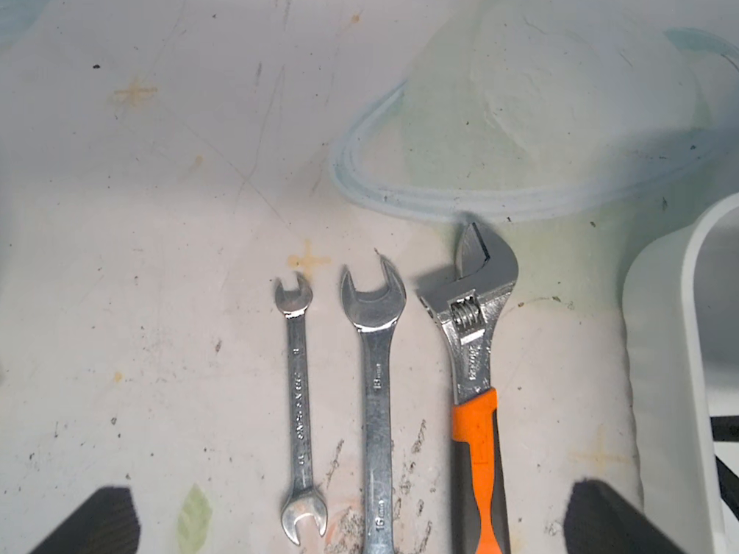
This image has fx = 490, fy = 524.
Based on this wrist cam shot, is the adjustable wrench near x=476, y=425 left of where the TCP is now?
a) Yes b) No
b

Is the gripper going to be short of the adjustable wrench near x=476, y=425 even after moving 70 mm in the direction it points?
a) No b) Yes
b

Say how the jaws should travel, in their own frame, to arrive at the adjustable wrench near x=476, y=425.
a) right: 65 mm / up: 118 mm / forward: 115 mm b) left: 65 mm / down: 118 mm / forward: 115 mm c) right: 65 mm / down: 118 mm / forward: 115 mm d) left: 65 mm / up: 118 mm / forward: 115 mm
c

